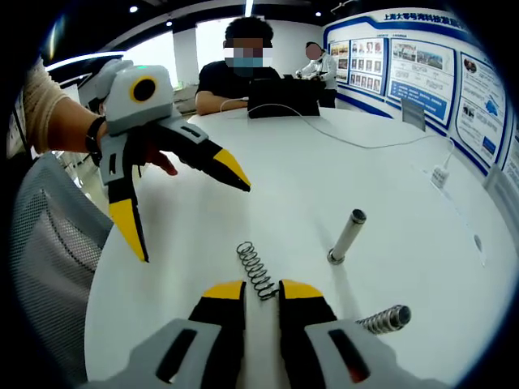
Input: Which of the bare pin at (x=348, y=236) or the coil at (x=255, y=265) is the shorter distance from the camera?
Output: The bare pin is in front.
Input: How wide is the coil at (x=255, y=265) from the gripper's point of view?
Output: My estimate is 1.7 cm.
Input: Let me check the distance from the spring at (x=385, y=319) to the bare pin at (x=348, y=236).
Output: I'd say 6.7 cm.
